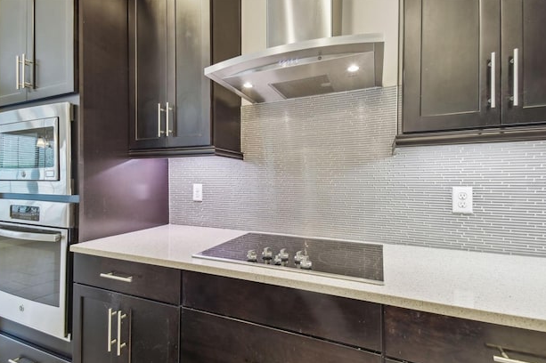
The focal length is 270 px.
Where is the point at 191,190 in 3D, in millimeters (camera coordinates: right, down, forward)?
(-545, 63, 1807)

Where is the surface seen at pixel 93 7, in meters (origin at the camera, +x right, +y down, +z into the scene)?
(-0.91, -0.89, 1.38)

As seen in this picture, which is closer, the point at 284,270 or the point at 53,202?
the point at 284,270

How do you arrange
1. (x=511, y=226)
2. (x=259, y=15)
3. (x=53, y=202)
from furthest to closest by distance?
(x=259, y=15) → (x=53, y=202) → (x=511, y=226)

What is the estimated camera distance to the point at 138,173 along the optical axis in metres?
1.64

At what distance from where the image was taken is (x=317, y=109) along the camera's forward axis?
1.49m

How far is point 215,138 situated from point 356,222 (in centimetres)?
87

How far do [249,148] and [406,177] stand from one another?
885 millimetres

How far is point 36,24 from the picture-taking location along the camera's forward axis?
4.79 ft

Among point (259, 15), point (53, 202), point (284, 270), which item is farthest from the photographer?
point (259, 15)

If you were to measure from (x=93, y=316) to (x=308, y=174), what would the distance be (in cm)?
126

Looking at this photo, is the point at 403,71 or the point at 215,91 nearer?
the point at 403,71

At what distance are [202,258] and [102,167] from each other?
2.62 feet

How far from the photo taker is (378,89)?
53.5 inches

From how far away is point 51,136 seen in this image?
1353 millimetres

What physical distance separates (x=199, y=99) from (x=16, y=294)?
1.47m

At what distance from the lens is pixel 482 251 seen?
1.19 m

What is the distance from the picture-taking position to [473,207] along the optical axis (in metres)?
1.21

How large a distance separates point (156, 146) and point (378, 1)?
138cm

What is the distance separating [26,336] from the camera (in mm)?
1493

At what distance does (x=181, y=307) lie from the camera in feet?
3.47

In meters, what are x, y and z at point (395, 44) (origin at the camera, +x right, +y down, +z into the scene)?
(0.61, -0.68, 1.34)

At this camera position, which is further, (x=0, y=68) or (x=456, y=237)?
(x=0, y=68)
